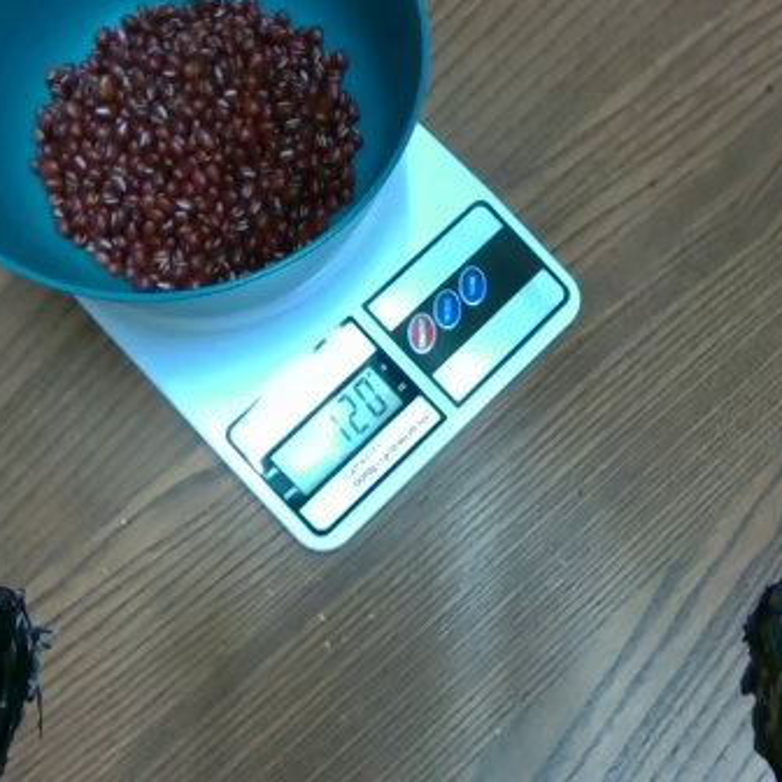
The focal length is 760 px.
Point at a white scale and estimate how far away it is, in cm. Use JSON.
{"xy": [333, 382], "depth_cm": 29.7}
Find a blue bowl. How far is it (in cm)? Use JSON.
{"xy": [3, 12], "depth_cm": 26.7}
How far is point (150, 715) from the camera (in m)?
0.287
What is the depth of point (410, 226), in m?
0.308
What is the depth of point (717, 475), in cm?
31.3
